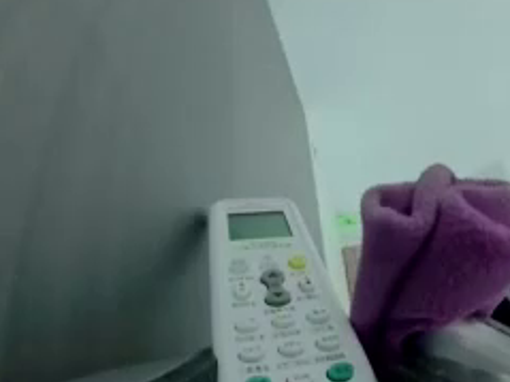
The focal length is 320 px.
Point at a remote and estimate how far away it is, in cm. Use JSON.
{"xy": [295, 376], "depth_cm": 8.5}
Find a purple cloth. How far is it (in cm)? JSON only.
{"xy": [447, 242], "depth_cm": 7.6}
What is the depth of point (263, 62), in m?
0.450
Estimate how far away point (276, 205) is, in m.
0.134
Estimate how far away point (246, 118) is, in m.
0.306
